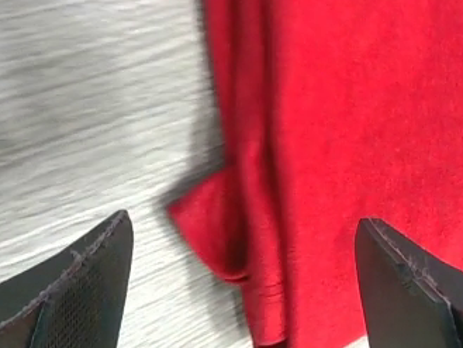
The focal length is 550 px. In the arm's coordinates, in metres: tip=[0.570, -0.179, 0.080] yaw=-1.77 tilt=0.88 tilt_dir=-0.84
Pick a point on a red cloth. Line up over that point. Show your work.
Red cloth: at (417, 20)
Spot straight below the gripper: (152, 177)
Error right in the picture ≈ 0.107 m
Error up in the picture ≈ 0.055 m
Picture right, in the arm's axes = (cos(yaw), sin(yaw)) = (cos(-1.77), sin(-1.77)) = (-0.198, -0.980)
Picture up, in the arm's axes = (-sin(yaw), cos(yaw)) = (0.980, -0.198)
Move = error right * picture right + error up * picture up = 0.107 * (-0.198, -0.980) + 0.055 * (0.980, -0.198) = (0.033, -0.116) m
Goal = tip + move = (0.570, -0.179) + (0.033, -0.116) = (0.603, -0.295) m
Distance to move = sqrt(0.033^2 + (-0.116)^2) = 0.121 m
Lined up already (within 0.02 m)? 0.121 >= 0.02, so no
